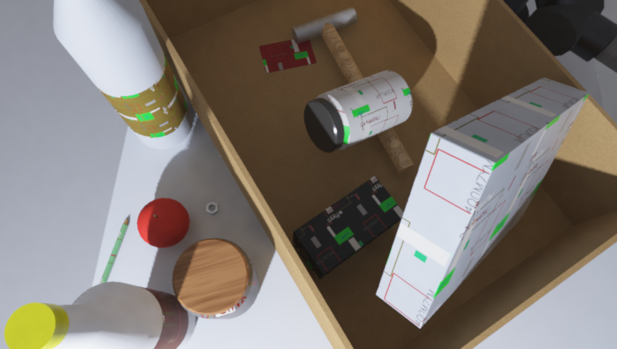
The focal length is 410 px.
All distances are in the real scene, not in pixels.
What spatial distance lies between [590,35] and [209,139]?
0.578 m

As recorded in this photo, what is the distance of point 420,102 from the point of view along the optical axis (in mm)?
663

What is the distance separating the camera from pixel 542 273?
46.0cm

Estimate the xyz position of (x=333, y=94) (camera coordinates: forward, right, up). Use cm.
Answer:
(51.9, 3.2, 10.1)

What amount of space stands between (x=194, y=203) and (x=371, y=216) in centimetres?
25.5

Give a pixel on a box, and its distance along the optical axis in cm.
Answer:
(474,193), 31.2 cm

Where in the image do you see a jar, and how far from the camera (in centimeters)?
[215, 280], 42.5 centimeters

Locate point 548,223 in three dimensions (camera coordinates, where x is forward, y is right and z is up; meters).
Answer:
(0.604, 0.354, -0.072)

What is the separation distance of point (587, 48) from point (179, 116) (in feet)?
1.969

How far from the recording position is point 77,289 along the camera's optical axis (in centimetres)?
126.9

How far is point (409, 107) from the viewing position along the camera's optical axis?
56.1cm

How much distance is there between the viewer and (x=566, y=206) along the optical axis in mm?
599

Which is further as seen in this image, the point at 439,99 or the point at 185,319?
the point at 439,99

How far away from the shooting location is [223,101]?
64.6 cm

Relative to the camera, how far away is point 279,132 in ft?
2.076

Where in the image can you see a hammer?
[350,70]

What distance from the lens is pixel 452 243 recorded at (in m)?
0.340

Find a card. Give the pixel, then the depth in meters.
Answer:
[287, 55], 0.680 meters

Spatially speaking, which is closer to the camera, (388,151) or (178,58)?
(178,58)

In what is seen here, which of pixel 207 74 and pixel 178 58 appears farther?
pixel 207 74

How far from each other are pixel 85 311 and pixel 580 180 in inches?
23.41
